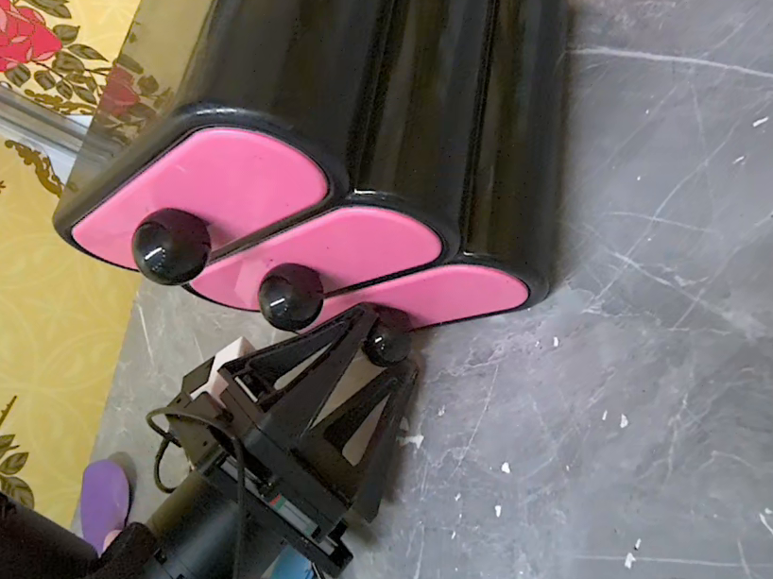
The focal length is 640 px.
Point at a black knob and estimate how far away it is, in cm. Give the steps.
Pixel: (175, 234)
Edge pixels: (134, 234), (207, 259)
Size in the image = sqrt((207 - 134)^2 + (259 - 234)^2) = 77 px
True size ≈ 3.0 cm
Depth = focal length * true size / size in the image = 640 * 3.0 / 77 = 24.9 cm
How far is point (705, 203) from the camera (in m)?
0.28
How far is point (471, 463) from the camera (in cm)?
31.2
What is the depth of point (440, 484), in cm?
32.1
